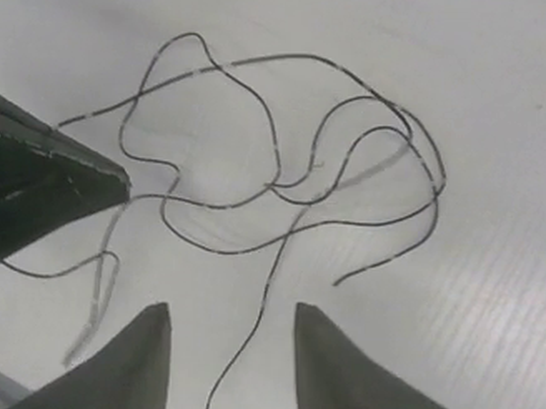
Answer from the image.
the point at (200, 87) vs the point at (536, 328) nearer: the point at (536, 328)
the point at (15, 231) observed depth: 0.235 m
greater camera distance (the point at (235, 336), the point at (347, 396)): the point at (235, 336)
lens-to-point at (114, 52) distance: 0.382 m
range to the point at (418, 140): 0.341 m
